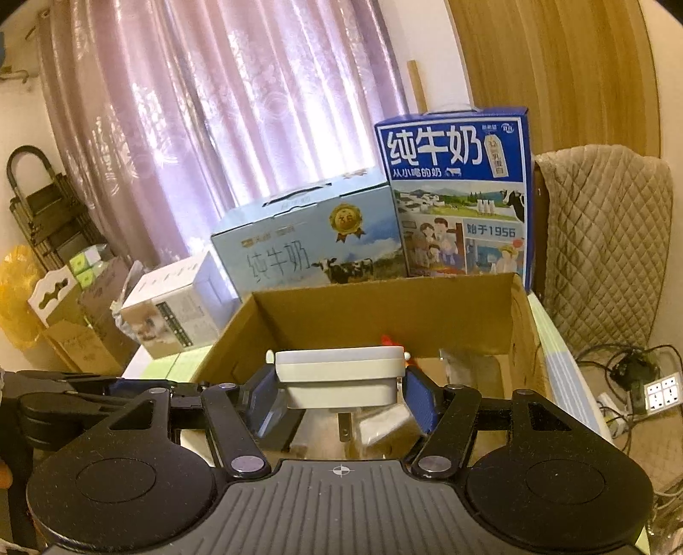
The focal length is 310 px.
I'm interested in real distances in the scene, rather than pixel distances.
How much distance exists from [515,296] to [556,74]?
0.448 m

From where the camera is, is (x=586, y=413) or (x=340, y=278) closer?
(x=586, y=413)

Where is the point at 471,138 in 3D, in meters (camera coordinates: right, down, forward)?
(0.171, -0.207, 0.360)

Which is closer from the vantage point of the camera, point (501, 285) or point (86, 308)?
point (501, 285)

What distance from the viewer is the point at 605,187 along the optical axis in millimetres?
419

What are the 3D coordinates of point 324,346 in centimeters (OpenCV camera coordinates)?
(-2.4, 7.1, 44.8)

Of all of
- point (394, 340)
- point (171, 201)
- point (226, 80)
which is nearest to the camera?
point (394, 340)

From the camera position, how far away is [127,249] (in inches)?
61.34

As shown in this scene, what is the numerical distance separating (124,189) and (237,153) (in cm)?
71.0

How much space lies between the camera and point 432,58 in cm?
53.5

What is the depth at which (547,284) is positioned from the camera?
20.68 inches

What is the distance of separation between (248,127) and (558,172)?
1.217m

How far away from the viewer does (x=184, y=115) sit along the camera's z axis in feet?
3.746

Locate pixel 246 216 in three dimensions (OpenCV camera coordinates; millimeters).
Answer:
(-146, -122, 471)

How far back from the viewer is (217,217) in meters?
1.442

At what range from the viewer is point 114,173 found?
4.268ft

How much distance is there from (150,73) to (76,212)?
0.982 metres

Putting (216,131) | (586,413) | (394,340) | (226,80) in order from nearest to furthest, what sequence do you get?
(586,413) → (394,340) → (226,80) → (216,131)

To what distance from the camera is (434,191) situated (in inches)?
17.41

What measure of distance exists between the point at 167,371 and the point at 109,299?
799 mm

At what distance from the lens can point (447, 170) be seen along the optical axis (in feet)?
1.348

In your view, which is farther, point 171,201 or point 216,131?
point 171,201

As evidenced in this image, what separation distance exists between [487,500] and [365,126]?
1361 mm
